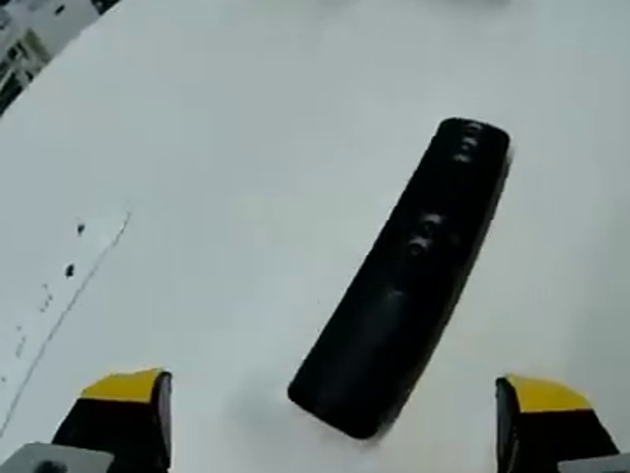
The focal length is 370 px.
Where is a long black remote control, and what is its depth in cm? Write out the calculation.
Pixel: (402, 274)
Opposite edges: (370, 251), (456, 301)
Size in the image = sqrt((456 - 370)^2 + (301 - 251)^2) = 99 px
Actual size: about 4.3 cm
Distance from the camera = focal length * actual size / size in the image = 370 * 4.3 / 99 = 16.1 cm
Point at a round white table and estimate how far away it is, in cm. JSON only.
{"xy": [199, 182], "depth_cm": 22.1}
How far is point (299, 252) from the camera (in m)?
0.177
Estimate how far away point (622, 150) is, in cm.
16.3
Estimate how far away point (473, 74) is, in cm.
22.1
